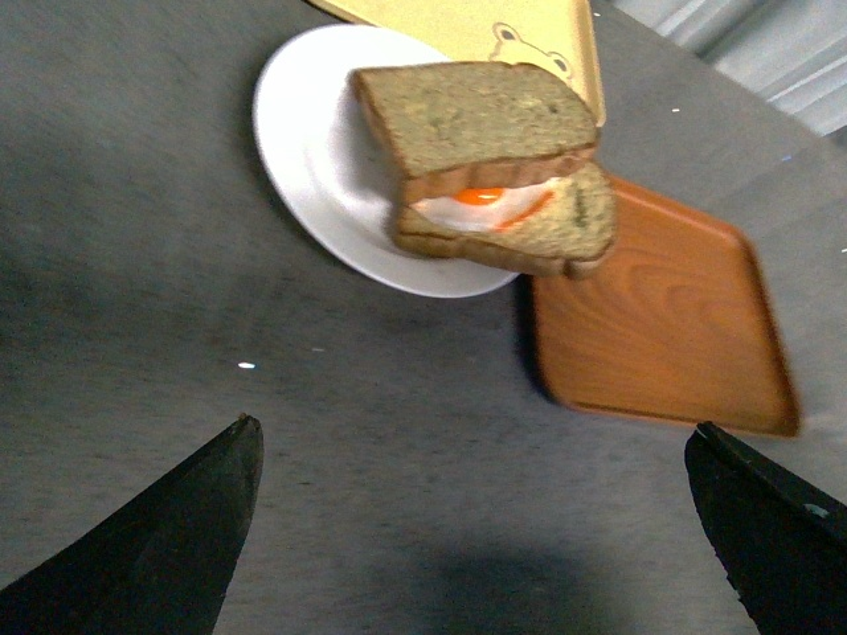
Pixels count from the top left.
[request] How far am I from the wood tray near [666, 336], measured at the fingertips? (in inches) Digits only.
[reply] 15.2
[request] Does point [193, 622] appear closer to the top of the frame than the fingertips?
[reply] no
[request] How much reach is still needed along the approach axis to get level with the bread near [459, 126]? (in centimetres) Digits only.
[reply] 25.9
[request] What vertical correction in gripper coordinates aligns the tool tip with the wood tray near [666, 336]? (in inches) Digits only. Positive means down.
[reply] 6.2
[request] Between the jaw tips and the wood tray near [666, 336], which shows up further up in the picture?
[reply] the wood tray near [666, 336]
